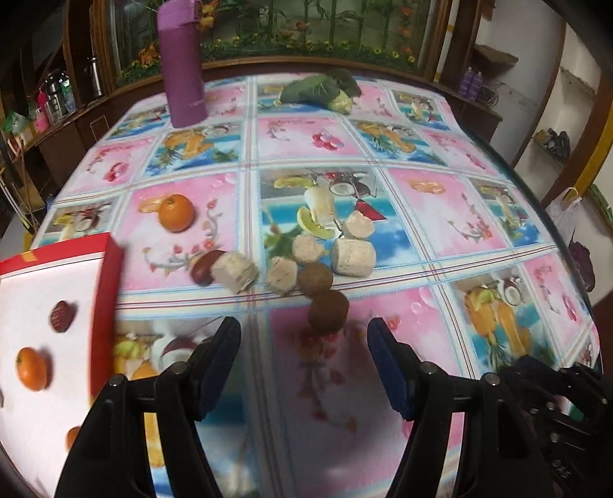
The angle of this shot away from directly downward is 37 degrees.
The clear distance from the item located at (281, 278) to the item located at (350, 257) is 24 mm.
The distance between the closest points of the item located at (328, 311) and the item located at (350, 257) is 20 mm.
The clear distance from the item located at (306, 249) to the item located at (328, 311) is 29 mm.
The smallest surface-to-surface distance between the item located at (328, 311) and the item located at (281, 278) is 16 mm.
